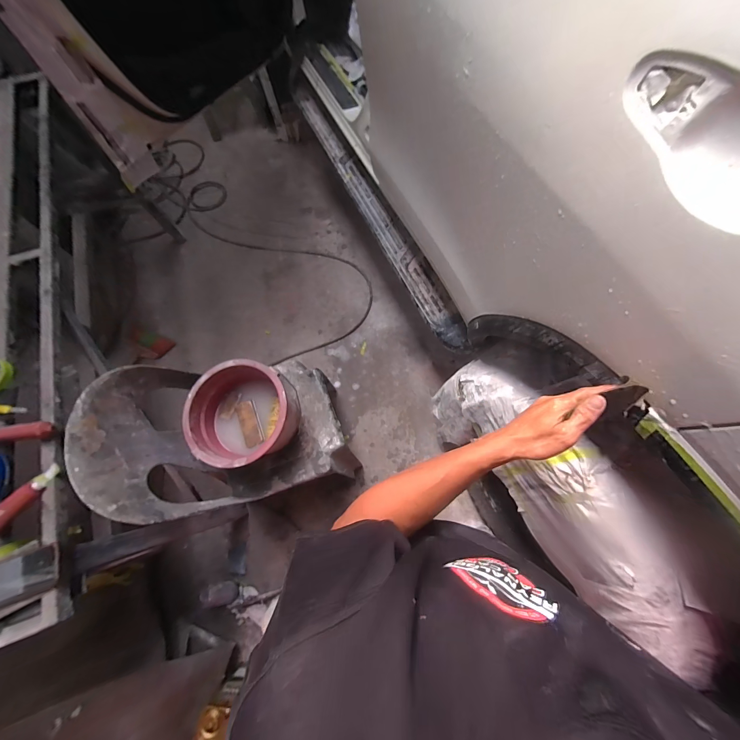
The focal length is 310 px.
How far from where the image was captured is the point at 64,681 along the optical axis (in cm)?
86.4

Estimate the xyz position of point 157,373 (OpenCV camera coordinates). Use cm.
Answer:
(-58.1, 0.8, 85.2)

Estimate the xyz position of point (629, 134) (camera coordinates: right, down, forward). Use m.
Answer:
(0.276, -0.250, 0.332)

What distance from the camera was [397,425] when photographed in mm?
1482

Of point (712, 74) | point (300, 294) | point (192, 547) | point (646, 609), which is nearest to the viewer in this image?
point (712, 74)

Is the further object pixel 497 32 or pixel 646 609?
pixel 646 609

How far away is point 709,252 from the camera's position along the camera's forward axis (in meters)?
0.299

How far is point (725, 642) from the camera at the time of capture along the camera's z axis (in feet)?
1.743

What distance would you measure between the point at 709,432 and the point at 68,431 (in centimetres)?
109.1

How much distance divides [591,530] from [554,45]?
2.439 ft

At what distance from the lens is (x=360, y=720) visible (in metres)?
0.136

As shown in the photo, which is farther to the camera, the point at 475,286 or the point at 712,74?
the point at 475,286

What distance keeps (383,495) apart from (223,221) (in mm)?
2126

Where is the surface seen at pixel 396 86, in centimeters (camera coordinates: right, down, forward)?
(6.3, -66.4, 73.1)

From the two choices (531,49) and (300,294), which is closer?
(531,49)

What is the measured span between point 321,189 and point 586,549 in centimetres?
219.2

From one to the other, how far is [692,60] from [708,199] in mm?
123

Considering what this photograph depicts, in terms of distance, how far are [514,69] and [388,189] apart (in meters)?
0.715

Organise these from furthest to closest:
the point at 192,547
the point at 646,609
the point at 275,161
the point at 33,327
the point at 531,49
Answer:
1. the point at 275,161
2. the point at 192,547
3. the point at 33,327
4. the point at 646,609
5. the point at 531,49

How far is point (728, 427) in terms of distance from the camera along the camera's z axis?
336mm

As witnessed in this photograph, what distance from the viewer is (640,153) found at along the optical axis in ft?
1.071

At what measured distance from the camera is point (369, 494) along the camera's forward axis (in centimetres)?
40.3

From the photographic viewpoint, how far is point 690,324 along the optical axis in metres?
0.329
